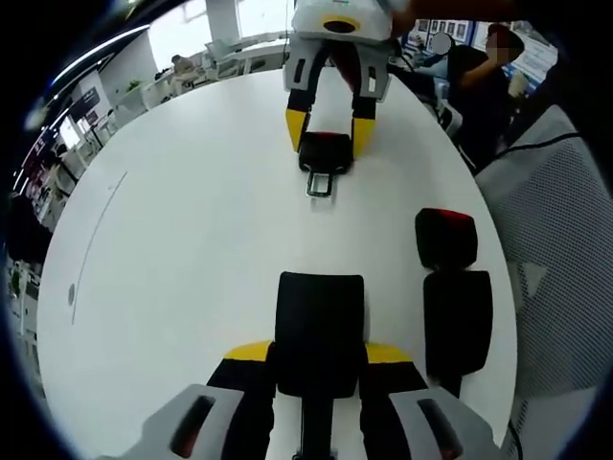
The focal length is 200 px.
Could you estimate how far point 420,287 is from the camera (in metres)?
0.144

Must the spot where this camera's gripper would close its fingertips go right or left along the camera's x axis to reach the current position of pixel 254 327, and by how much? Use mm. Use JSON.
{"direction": "left", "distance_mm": 48}

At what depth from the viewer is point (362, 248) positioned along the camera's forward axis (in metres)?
0.160

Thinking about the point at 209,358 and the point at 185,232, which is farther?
the point at 185,232

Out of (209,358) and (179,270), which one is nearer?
(209,358)

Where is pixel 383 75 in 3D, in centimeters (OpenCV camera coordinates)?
(6.5, -16.0, 13.6)

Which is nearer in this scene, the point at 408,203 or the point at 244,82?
the point at 408,203

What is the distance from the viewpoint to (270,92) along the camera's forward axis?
0.310 meters

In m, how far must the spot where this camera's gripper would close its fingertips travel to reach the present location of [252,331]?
0.053

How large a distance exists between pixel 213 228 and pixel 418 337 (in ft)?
0.645

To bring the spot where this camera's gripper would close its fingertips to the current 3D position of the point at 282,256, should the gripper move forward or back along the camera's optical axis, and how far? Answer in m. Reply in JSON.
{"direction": "forward", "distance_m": 0.043}

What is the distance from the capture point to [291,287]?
11.1 centimetres

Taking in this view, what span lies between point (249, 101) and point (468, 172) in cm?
38.1

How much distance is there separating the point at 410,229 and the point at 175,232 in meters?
0.226

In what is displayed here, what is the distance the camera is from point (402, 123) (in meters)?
0.251

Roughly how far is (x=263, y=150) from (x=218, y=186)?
0.068m

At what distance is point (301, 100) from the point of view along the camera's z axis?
0.168 m

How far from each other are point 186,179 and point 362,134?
0.688 feet

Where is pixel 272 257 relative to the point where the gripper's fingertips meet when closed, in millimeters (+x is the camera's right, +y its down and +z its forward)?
(-38, -48, 42)

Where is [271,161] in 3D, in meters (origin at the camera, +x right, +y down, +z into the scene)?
(-0.049, -0.090, 0.207)

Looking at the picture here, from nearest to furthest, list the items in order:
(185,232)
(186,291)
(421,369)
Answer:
(421,369) < (186,291) < (185,232)

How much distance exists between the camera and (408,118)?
0.260 meters

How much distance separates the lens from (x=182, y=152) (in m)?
0.232

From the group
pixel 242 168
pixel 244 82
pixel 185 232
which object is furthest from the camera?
pixel 244 82

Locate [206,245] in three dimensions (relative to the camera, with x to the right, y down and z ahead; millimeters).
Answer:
(-98, 2, 163)

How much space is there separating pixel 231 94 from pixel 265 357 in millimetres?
478

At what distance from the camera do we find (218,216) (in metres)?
0.177
